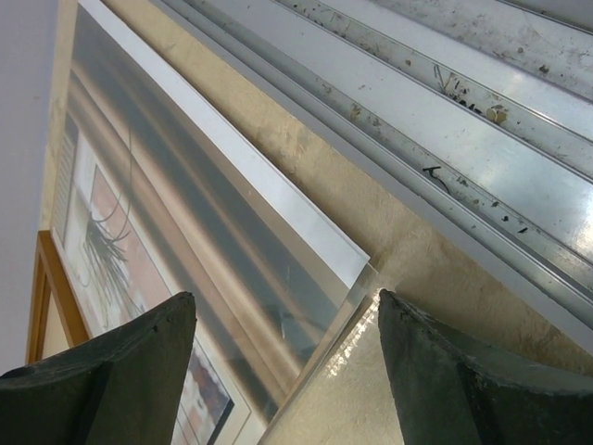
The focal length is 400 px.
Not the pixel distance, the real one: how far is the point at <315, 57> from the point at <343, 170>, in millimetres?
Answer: 73 millimetres.
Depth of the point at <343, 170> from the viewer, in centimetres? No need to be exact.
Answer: 16 centimetres.
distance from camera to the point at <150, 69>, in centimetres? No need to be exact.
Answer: 28 centimetres.
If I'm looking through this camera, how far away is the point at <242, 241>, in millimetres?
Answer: 210 millimetres.
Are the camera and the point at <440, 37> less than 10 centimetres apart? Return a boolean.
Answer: False
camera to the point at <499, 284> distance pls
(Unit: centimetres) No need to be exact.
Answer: 12 centimetres.
